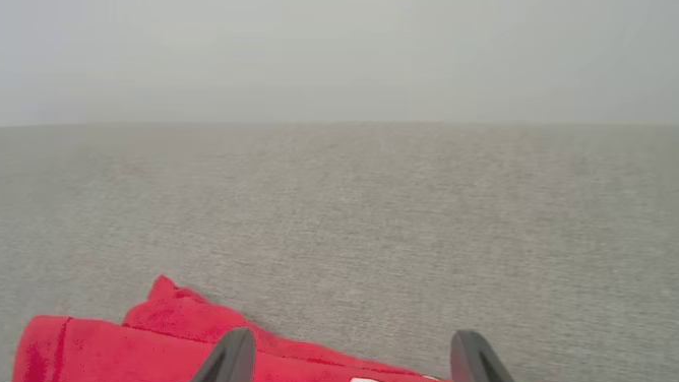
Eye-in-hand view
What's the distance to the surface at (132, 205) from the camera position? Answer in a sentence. The surface at (132, 205) appears at a camera distance of 34.5 centimetres.
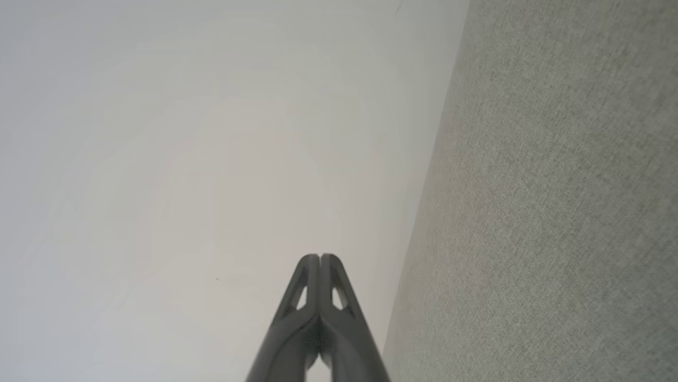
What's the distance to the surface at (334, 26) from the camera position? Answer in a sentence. The surface at (334, 26) appears at a camera distance of 50.0 centimetres.
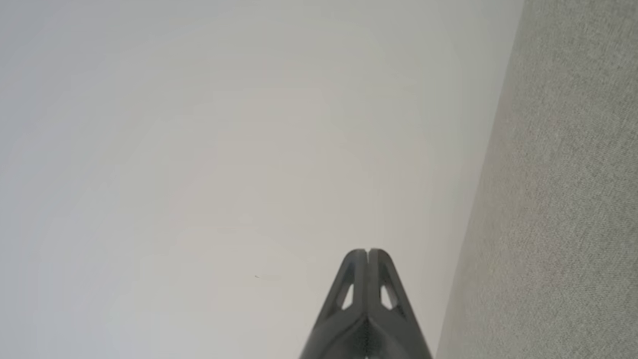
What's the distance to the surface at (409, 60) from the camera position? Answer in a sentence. The surface at (409, 60) appears at a camera distance of 52.1 centimetres.
